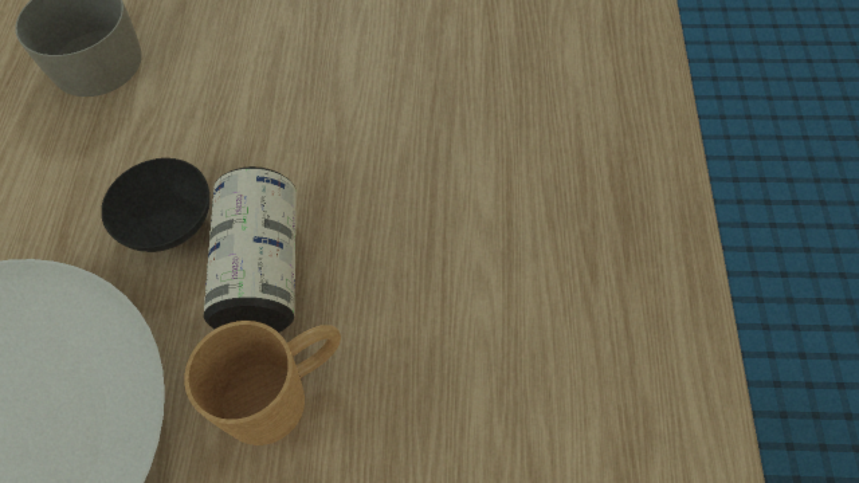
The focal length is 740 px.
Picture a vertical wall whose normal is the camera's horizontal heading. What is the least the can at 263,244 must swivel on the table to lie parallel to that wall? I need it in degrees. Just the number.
86
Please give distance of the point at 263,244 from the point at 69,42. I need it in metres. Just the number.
0.370
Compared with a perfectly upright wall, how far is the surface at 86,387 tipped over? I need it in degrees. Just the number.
90
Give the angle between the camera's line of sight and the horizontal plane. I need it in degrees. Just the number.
60
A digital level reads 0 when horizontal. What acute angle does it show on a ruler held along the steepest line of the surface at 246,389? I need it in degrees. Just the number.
0
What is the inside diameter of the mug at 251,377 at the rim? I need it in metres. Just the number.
0.066
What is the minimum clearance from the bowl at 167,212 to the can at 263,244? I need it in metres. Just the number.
0.006
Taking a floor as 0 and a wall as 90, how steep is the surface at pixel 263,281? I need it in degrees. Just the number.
31
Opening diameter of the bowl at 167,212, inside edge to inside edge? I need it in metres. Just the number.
0.086
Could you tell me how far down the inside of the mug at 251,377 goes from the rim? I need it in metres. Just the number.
0.065
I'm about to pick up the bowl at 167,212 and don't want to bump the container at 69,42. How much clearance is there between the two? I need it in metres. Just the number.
0.122
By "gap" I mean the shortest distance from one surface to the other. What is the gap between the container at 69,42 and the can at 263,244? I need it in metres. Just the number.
0.189
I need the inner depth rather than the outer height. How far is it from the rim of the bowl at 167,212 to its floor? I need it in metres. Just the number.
0.029
